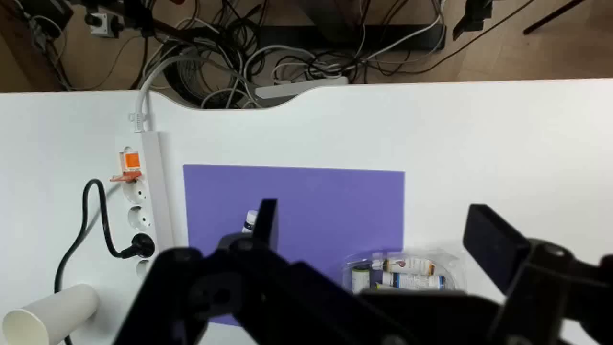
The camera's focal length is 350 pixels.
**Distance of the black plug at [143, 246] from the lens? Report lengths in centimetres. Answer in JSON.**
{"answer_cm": 53.2}

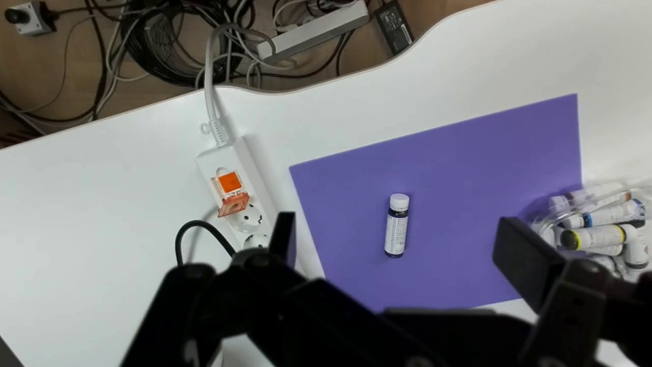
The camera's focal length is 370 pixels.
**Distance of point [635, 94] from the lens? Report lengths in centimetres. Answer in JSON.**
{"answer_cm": 39.8}

